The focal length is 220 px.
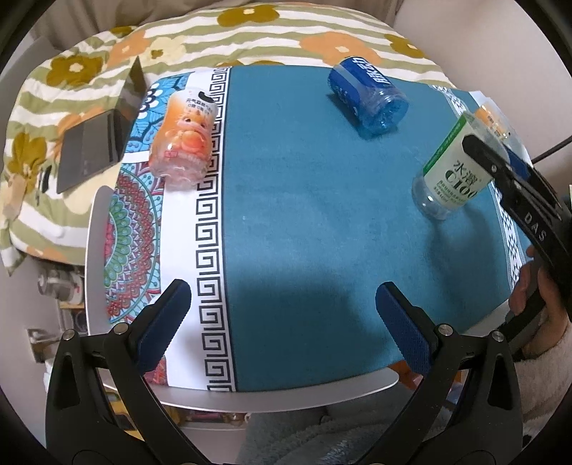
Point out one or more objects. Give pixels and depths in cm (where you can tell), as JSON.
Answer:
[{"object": "round table", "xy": [95, 228], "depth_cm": 15.5}, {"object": "laptop", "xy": [95, 142]}, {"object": "blue cloth", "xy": [303, 222], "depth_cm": 20.4}, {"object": "orange cup", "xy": [183, 137], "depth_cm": 16.0}, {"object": "blue cup", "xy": [368, 96], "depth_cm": 19.6}]

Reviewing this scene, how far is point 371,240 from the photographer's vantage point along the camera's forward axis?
0.202 meters

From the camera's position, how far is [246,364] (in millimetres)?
159

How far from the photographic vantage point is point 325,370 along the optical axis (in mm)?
161

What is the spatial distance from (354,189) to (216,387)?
0.767ft

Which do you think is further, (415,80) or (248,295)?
(415,80)

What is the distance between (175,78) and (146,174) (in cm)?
17.7

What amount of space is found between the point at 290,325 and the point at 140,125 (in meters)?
0.294

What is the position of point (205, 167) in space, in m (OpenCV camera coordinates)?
(-0.070, -0.047, 0.185)

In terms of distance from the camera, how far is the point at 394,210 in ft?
0.700

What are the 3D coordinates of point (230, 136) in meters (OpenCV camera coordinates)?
(-0.060, -0.093, 0.228)

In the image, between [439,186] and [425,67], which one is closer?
[439,186]

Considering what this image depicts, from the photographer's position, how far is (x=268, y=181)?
0.214 meters

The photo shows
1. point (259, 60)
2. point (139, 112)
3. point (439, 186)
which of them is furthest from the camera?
point (259, 60)

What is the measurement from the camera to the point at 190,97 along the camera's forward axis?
6.86 inches

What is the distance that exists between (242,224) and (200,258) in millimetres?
49

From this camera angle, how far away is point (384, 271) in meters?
0.193

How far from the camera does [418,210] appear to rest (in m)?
0.216
